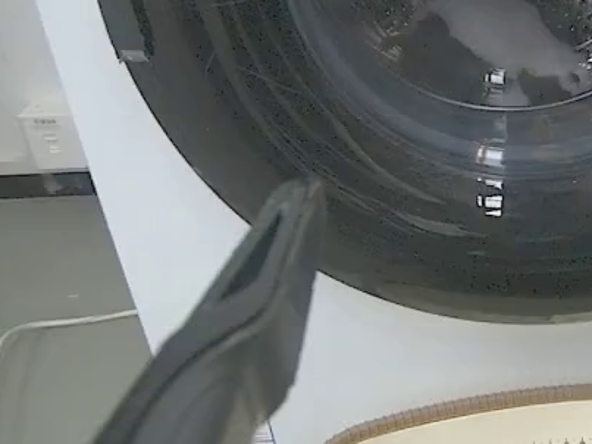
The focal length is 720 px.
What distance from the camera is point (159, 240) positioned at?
564 millimetres

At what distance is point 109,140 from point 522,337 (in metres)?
0.33

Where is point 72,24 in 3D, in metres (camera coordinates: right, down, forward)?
(-0.136, -0.123, 0.478)

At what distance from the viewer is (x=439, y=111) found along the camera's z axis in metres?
0.49

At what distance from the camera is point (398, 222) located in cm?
48.0

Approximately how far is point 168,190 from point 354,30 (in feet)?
0.57

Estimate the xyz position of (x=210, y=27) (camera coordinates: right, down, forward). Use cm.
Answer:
(-5.0, -11.5, 44.1)

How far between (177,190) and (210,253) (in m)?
0.06

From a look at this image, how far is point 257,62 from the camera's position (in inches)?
17.81

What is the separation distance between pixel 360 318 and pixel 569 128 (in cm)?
21.8

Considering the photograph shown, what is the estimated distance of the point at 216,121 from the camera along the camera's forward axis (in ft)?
1.53

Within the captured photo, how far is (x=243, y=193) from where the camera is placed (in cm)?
48.5

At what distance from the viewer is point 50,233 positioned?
1200 millimetres

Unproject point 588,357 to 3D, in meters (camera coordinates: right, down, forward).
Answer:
(0.231, 0.112, 0.551)

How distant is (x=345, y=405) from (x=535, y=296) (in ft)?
0.71

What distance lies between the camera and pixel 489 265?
0.47 metres

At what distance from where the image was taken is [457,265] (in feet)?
1.58
